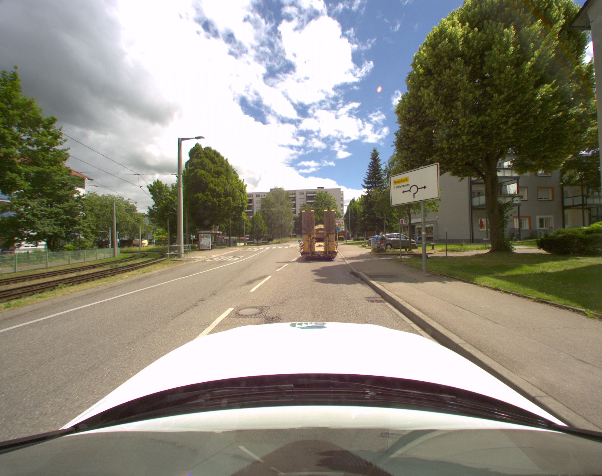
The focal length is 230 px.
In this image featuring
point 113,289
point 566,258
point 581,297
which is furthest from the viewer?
point 566,258

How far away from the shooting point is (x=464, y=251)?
18.1 metres

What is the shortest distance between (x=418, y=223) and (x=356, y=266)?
77.6 feet

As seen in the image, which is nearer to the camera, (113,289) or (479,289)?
(479,289)

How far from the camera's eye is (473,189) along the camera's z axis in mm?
25481

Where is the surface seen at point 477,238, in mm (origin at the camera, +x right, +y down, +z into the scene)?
(18436, 207, 24111)

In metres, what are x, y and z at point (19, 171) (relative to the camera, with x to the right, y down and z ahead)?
(-19.47, -4.37, 15.35)

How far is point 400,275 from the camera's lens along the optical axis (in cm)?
826

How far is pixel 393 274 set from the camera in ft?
27.5

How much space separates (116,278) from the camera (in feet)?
30.5

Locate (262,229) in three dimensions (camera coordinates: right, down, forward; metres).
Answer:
(-13.39, -2.19, 70.13)

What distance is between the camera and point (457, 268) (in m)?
8.63

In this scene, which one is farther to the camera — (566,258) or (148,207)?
(148,207)

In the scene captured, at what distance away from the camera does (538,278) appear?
6.25m

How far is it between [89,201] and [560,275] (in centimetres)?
3592

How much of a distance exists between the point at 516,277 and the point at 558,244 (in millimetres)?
7027

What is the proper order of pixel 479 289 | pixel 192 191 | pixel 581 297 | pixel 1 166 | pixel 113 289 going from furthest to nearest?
pixel 192 191 → pixel 1 166 → pixel 113 289 → pixel 479 289 → pixel 581 297

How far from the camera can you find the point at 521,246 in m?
19.2

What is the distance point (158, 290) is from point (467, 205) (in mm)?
28286

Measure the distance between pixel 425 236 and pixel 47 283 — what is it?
112 ft

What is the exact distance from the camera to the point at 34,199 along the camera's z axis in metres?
21.1

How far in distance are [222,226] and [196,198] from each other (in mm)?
18307

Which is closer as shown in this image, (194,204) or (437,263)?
(437,263)
